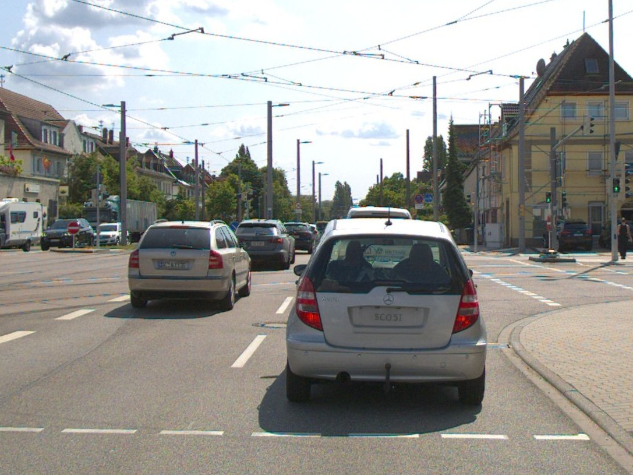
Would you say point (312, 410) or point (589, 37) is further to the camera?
point (589, 37)

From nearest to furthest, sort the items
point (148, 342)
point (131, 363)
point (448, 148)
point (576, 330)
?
point (131, 363) → point (148, 342) → point (576, 330) → point (448, 148)

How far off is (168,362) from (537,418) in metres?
4.49

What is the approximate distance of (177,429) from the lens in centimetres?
723

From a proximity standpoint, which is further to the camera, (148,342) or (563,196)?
(563,196)

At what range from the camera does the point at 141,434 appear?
277 inches

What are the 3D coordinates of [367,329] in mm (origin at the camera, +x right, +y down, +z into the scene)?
(416, 706, 7641)

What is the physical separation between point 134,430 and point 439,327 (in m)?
2.46

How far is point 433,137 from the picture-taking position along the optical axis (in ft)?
204

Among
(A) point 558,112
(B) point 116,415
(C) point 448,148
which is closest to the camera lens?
(B) point 116,415

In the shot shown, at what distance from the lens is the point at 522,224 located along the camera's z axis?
51154 millimetres

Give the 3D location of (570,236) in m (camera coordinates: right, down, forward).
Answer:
(13.72, -0.01, 49.94)

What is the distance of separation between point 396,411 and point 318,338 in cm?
96

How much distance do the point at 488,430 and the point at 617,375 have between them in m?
2.80

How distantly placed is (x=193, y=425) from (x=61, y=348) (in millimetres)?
4635

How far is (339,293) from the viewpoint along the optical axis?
768 cm

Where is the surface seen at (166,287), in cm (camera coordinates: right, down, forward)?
(-237, 74, 1518)

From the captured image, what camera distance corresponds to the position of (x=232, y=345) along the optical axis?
11.9m

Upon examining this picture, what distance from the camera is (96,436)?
6.96m

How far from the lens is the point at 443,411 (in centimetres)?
785

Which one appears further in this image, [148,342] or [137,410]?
[148,342]

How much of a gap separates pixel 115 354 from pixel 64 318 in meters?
4.07

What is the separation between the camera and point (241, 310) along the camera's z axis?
16212 millimetres
